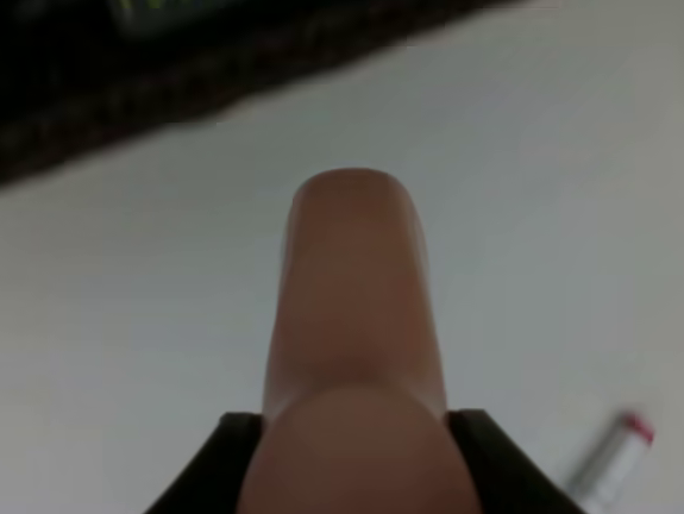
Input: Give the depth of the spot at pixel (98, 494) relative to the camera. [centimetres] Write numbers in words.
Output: Thirty-two centimetres.
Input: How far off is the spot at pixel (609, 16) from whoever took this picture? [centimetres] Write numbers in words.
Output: Thirty-one centimetres.
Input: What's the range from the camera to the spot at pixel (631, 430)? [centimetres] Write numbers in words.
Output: Thirty-five centimetres.
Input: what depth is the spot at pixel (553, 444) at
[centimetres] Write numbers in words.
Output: Thirty-four centimetres.
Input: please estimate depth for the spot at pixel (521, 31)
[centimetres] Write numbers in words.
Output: Thirty-one centimetres.
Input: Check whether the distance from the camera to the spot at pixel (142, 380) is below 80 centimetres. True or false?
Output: True.
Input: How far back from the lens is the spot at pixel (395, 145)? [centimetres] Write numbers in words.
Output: Thirty-one centimetres.
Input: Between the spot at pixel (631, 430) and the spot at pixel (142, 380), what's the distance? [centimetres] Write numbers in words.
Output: Twenty-three centimetres.
